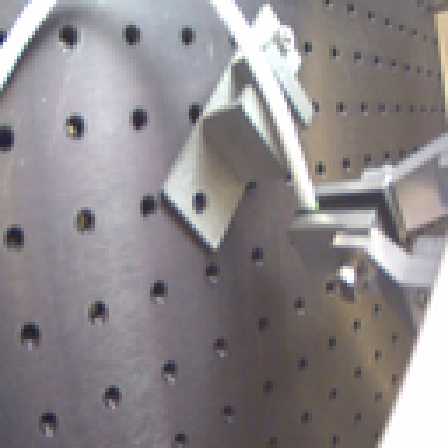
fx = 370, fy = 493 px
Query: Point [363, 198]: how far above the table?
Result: ~6 cm
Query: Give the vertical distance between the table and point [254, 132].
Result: ~3 cm
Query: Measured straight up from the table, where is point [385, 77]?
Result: ~0 cm
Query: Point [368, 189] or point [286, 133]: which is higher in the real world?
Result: Point [368, 189]
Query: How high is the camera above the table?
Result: ~13 cm
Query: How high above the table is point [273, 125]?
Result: ~3 cm
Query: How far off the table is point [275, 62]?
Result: ~3 cm
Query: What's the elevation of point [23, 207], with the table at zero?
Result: ~0 cm
